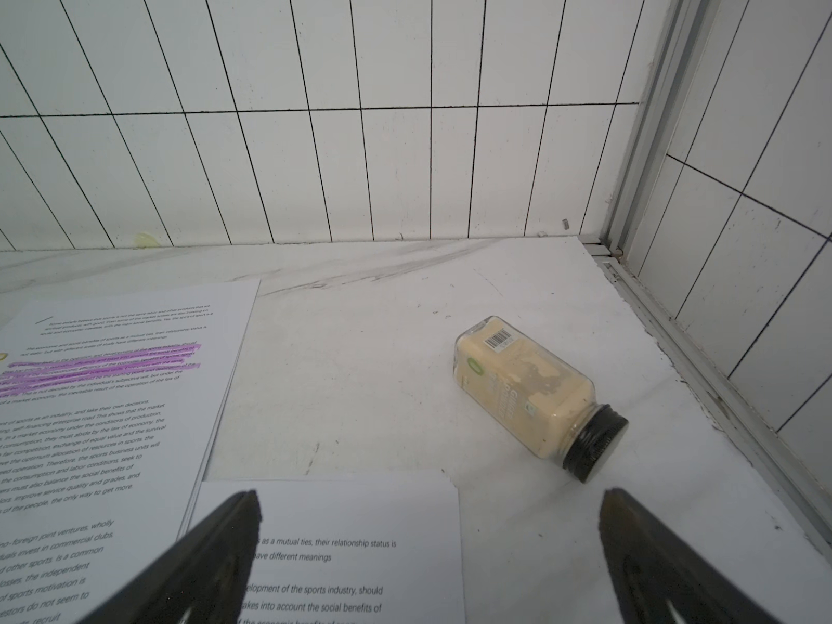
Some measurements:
The spice jar less wide than 0.04m? Answer yes or no.
no
From the camera, how far is the spice jar (m)? Leave out the unit.
0.200
